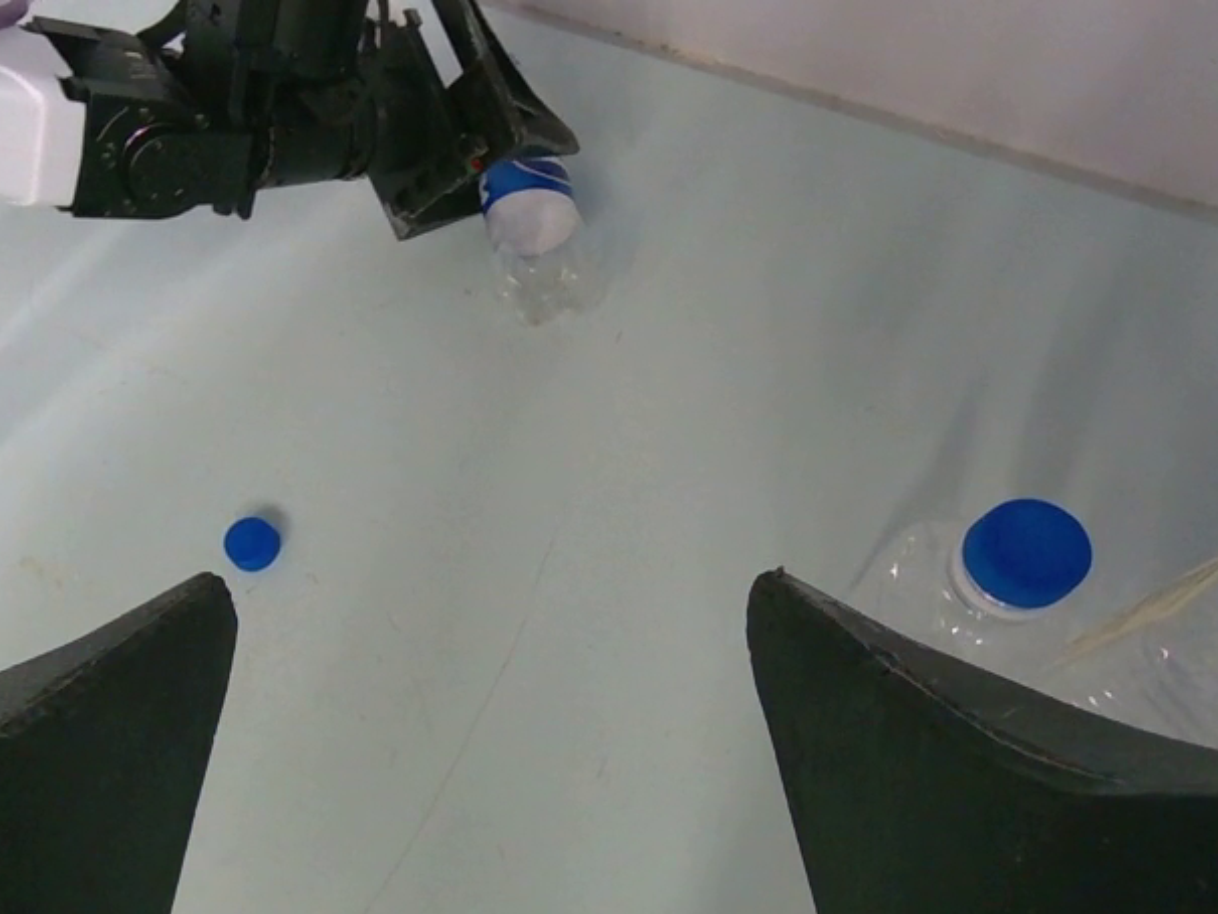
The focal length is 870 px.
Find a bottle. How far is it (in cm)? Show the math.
Position in the image: (544, 266)
Opposite edges: (493, 250), (582, 224)
Span in the image = √((582 - 493)² + (250 - 224)²) = 93 px
Physical span ≈ 6.1 cm
Depth = focal length · physical span / span in the image = 870 · 6.1 / 93 = 57.1 cm
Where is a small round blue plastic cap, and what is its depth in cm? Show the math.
Position in the image: (1025, 542)
Opposite edges: (986, 593), (1068, 512)
Span in the image = √((1068 - 986)² + (593 - 512)²) = 115 px
Physical span ≈ 3.2 cm
Depth = focal length · physical span / span in the image = 870 · 3.2 / 115 = 24.2 cm
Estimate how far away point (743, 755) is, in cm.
42.7
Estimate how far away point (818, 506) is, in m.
0.478
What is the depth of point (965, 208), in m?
0.556
